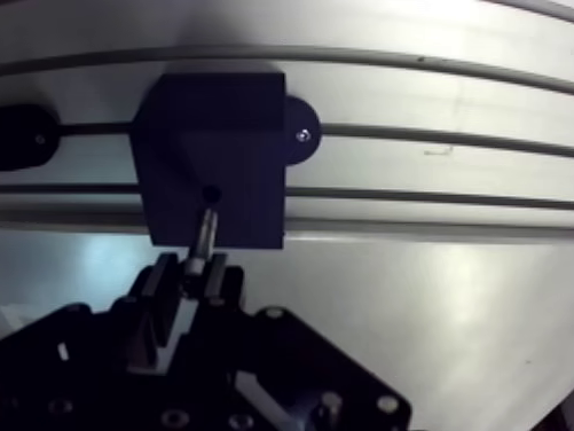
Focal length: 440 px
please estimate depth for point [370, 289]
35.4 centimeters
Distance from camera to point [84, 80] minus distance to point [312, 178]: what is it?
-4.9 centimeters
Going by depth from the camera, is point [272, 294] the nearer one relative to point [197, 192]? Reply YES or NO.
NO
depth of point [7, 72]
24.1 centimeters
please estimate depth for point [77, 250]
32.6 centimeters
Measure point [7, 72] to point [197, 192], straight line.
16.8 centimeters
